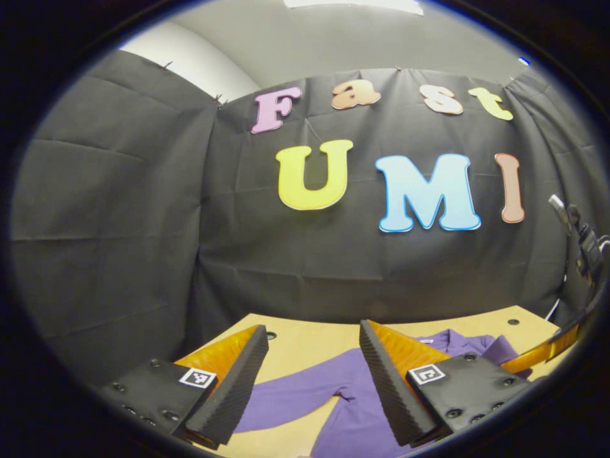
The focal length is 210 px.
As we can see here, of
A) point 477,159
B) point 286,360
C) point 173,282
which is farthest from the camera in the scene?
point 173,282

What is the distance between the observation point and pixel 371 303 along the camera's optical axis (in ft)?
2.26

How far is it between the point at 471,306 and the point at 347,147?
95.2cm

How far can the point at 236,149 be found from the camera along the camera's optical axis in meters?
1.14

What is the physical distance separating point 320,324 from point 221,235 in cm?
72.5

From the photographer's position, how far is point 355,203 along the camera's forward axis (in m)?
0.77

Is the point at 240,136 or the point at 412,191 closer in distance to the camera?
the point at 412,191

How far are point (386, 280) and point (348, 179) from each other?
1.573 ft

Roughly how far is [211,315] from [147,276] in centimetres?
46.5

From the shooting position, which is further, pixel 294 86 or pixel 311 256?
pixel 294 86

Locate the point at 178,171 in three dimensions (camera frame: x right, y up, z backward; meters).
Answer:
(-0.797, 0.413, -1.059)

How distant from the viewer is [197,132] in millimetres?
1223

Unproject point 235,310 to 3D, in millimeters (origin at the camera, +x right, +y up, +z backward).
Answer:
(-366, -480, -938)

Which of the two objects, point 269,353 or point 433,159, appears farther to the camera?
point 433,159

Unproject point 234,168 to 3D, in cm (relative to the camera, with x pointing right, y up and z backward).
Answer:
(-42.1, 40.8, -110.6)

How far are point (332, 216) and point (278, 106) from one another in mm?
949

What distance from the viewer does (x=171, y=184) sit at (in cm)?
99.6

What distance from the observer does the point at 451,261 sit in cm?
59.6

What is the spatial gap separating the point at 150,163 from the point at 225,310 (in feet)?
3.40

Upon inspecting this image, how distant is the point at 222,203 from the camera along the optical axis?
3.556 ft

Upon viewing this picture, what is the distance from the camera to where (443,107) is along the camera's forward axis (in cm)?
66.4

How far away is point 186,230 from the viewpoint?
105.8 cm

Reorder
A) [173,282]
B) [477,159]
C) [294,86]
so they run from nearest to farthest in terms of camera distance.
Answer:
1. [477,159]
2. [173,282]
3. [294,86]
